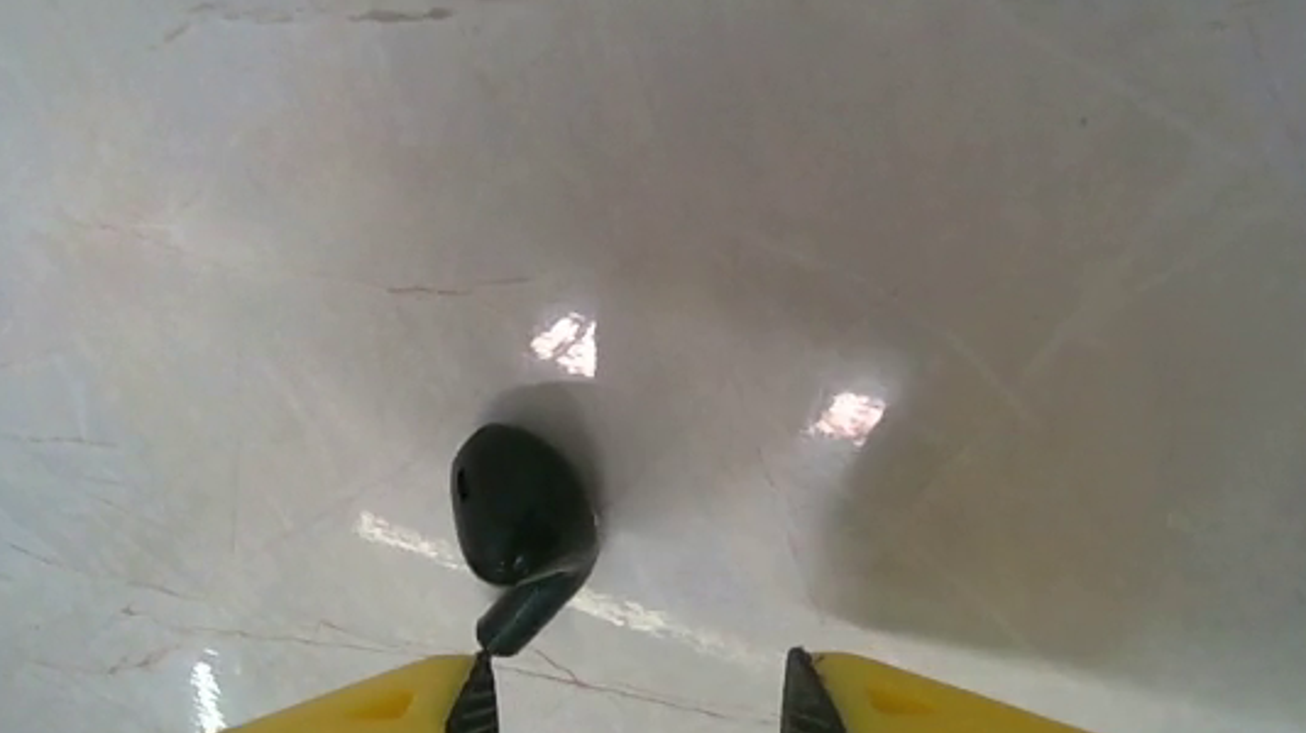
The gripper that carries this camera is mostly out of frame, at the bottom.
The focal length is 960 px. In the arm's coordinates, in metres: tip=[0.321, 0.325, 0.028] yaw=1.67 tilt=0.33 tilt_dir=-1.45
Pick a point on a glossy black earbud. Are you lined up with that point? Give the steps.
Glossy black earbud: pixel (522, 502)
Spot straight below the gripper: (682, 597)
Gap right in the image: about -0.015 m
Gap up in the image: about 0.015 m
Image right, in the arm's axes = (cos(yaw), sin(yaw)) = (cos(1.67), sin(1.67)) = (-0.099, 0.995)
Image up, in the arm's axes = (-sin(yaw), cos(yaw)) = (-0.995, -0.099)
Move = gap right * image right + gap up * image up = -0.015 * (-0.099, 0.995) + 0.015 * (-0.995, -0.099) = (-0.013, -0.016) m
Goal = tip + move = (0.321, 0.325) + (-0.013, -0.016) = (0.308, 0.309) m
Length of the move = sqrt((-0.013)^2 + (-0.016)^2) = 0.021 m
Lined up (within 0.02 m)? 0.021 >= 0.02, so no
